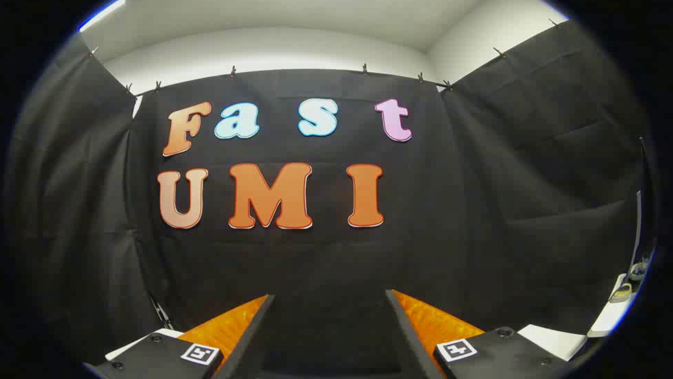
1. Let me know whether the point at (284, 355) is farther from the camera than 2100 millimeters. Answer yes or no.
No
2. Let me know whether the point at (318, 75) is farther from the camera than 500 millimeters. Answer yes or no.
Yes
3. Let me know whether the point at (405, 48) is farther from the camera than 1700 millimeters. Answer yes or no.
Yes
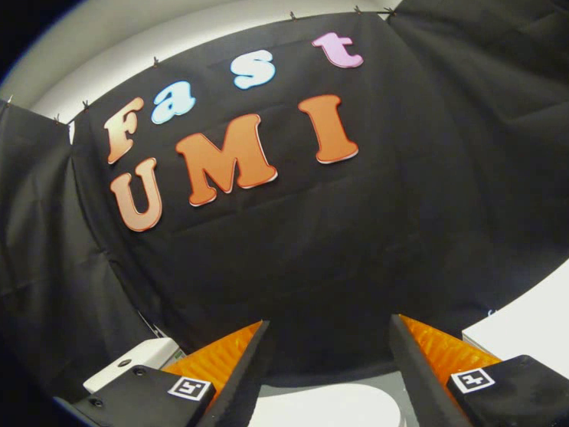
4. Let me know whether the point at (450, 70) is farther from the camera than 500 millimeters. Answer yes or no.
Yes
5. Let me know whether the point at (390, 362) is farther from the camera than 1900 millimeters. Answer yes or no.
No
6. Let me know whether the point at (200, 139) is farther from the camera than 400 millimeters. Answer yes or no.
Yes
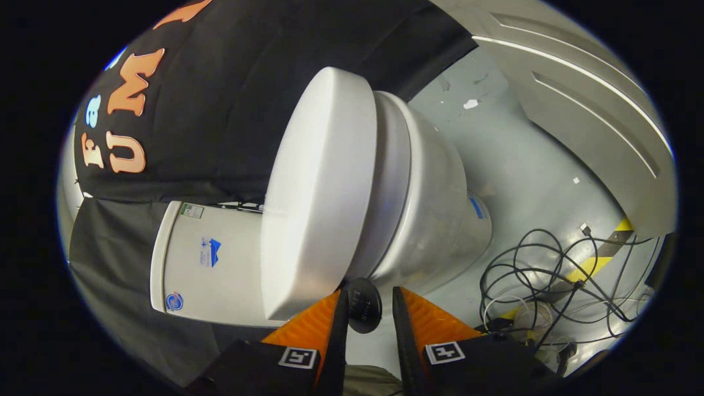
7. Let me know whether the point at (226, 94) is farther from the camera than 500 millimeters. Answer yes or no.
Yes
8. Let me know whether the point at (260, 180) is farther from the camera than 700 millimeters. Answer yes or no.
Yes
9. Let me know whether the point at (216, 287) is farther from the camera than 160 millimeters. Answer yes or no.
Yes
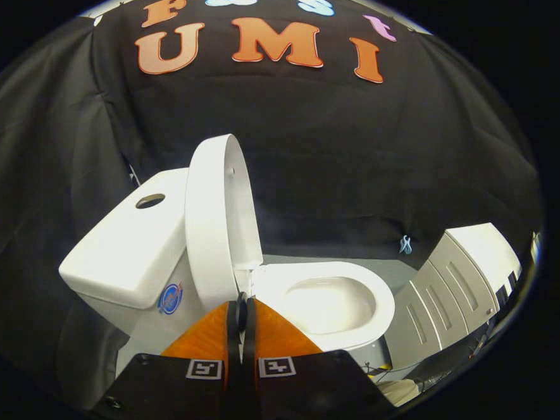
10. Let me know whether the point at (395, 289) is farther from the camera than 600 millimeters. Answer yes or no.
Yes
11. Let me know whether the point at (216, 349) is farther from the camera than 40 millimeters. Answer yes or no.
Yes
12. Let me know whether the point at (352, 228) is farther from the camera than 3000 millimeters. Answer yes or no.
No
